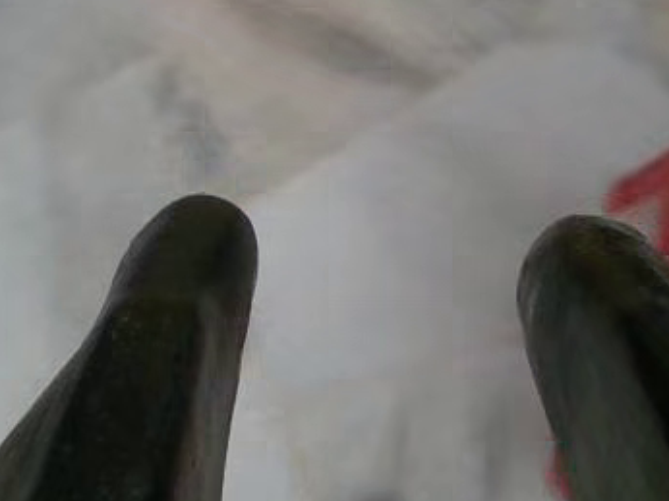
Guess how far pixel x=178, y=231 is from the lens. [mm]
Somewhere near 94 mm.
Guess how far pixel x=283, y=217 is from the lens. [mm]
Somewhere near 759 mm.
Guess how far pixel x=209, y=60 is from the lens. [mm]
Somewhere near 811 mm.
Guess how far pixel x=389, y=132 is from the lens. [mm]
Somewhere near 806 mm.
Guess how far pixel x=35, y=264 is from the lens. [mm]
Somewhere near 725 mm.
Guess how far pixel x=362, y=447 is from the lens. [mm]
Somewhere near 679 mm.
